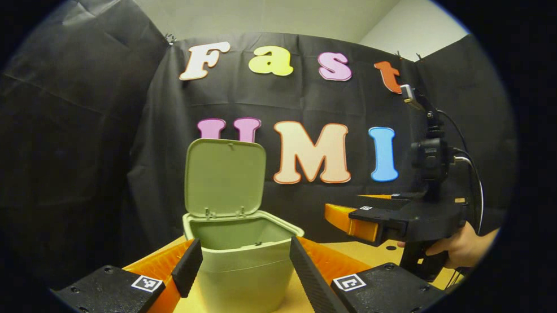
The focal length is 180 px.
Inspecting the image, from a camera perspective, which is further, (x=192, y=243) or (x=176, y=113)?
(x=176, y=113)

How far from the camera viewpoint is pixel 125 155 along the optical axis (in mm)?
602

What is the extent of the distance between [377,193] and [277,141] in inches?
21.29

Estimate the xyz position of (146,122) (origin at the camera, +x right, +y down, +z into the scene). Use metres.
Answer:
(-0.646, -0.199, 0.709)

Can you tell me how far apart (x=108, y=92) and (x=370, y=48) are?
148.0 centimetres

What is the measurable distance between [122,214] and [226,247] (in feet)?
2.052

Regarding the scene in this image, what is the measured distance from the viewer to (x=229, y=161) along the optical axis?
372mm

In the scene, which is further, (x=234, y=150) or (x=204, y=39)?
(x=204, y=39)

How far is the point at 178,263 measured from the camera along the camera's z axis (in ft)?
0.276

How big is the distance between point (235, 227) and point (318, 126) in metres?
0.588

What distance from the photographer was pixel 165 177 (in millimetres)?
741

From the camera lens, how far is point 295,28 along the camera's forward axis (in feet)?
5.551

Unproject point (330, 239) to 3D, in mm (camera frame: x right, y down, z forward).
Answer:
(262, 443, 753)

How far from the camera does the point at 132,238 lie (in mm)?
581

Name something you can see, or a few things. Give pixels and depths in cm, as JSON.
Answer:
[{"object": "green garbage bin", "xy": [244, 268], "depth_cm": 22.0}]

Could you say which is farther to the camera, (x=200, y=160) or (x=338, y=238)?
(x=338, y=238)

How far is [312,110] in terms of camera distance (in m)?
0.794

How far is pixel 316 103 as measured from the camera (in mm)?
800
